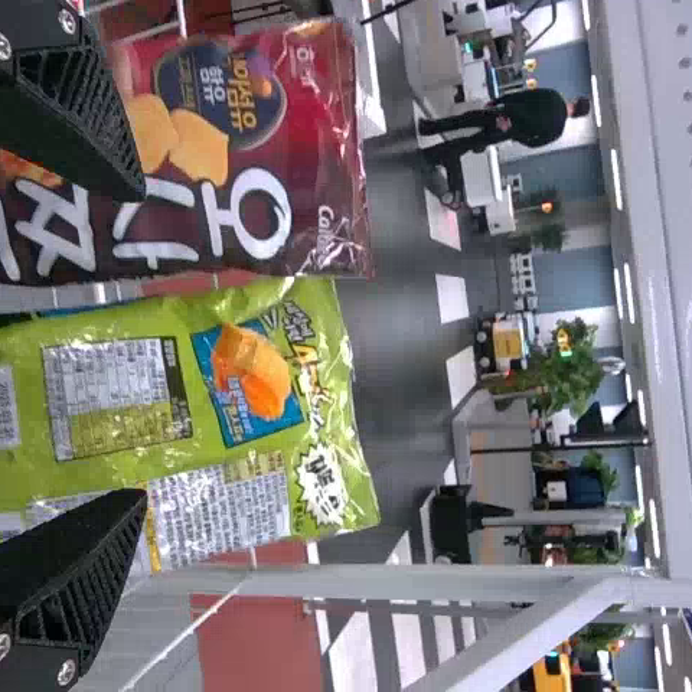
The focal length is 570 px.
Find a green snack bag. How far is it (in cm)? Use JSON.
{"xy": [38, 417], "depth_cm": 27.2}
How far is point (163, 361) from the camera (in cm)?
30.1
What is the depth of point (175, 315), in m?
0.315
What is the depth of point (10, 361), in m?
0.271
